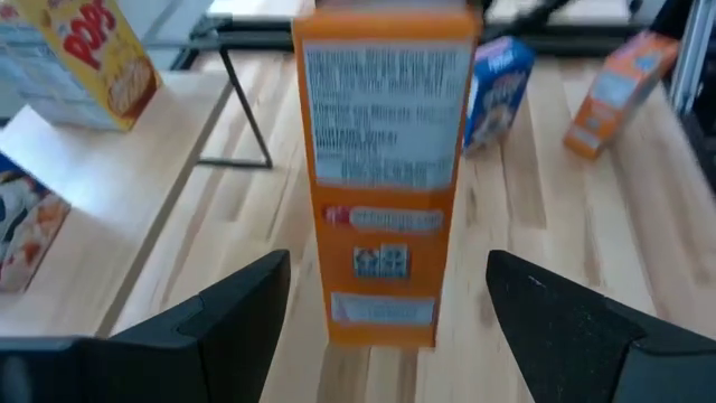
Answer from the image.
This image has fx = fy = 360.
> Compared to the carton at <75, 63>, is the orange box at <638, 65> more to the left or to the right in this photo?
Right
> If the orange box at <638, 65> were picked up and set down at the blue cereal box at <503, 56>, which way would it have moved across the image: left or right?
Left
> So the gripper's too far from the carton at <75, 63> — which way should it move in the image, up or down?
Up
